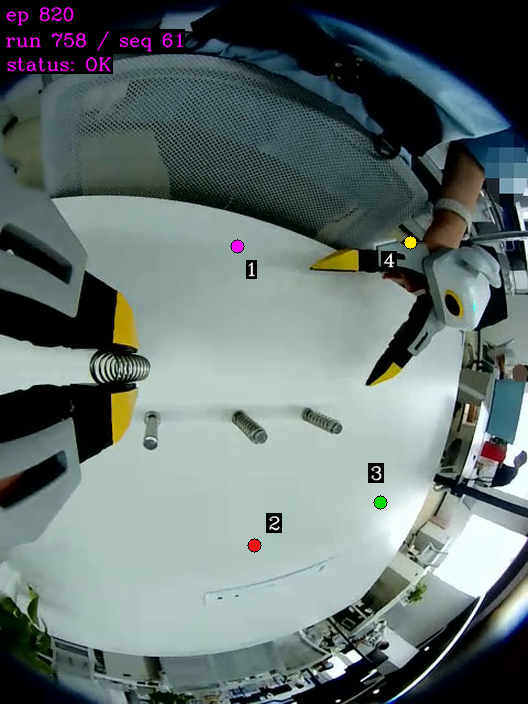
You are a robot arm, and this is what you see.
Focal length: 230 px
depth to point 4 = 7 in.
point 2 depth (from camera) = 11 in.
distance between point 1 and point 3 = 22 in.
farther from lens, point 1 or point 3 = Point 3.
